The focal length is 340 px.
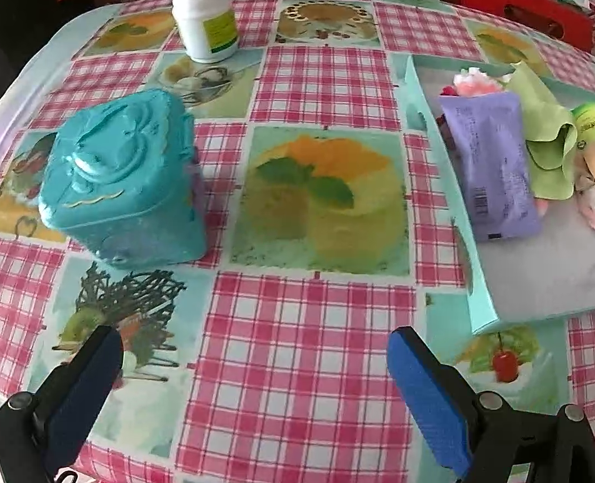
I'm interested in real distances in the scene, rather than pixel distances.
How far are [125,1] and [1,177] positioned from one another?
1.860 ft

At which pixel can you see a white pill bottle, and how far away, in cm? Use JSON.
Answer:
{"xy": [205, 12], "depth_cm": 25.2}

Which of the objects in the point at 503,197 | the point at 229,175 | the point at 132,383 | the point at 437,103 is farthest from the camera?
the point at 437,103

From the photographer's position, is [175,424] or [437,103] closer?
[175,424]

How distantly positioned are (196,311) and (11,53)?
0.765m

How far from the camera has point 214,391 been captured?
171 millimetres

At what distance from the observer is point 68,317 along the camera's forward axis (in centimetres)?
19.1

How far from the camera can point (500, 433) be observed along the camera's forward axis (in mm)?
60

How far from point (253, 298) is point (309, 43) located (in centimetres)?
27.2

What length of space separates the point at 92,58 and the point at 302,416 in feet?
1.441

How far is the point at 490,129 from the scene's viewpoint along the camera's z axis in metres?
0.195

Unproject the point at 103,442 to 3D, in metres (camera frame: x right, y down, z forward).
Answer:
(-0.110, 0.120, 0.151)

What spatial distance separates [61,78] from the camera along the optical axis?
309mm

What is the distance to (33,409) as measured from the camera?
0.186 feet

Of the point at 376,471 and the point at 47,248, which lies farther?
the point at 47,248

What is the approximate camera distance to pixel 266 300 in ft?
0.651

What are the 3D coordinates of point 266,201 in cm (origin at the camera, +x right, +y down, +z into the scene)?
(-2.1, -2.7, 22.9)

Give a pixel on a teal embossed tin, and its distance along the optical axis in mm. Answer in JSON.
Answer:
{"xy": [123, 179], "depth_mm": 136}

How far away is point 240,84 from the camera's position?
0.288 metres
